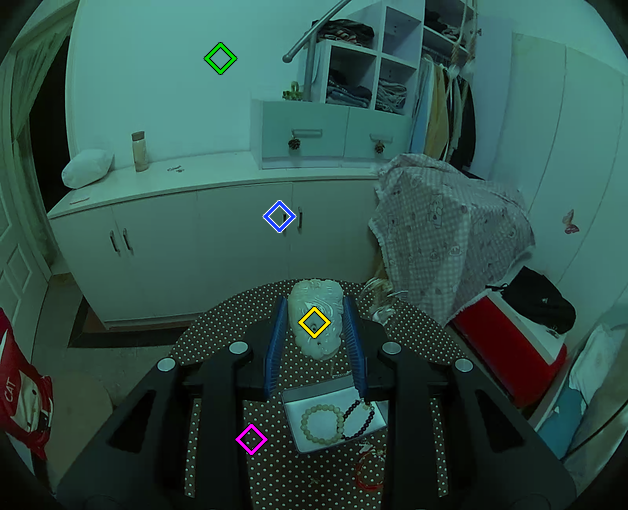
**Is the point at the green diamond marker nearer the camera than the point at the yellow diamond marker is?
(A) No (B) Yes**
A

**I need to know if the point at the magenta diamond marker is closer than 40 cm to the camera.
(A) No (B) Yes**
B

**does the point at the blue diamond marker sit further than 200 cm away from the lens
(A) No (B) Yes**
A

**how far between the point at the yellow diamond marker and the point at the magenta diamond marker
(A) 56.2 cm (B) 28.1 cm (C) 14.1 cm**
B

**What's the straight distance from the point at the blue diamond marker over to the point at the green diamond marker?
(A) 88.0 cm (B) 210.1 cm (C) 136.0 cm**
A

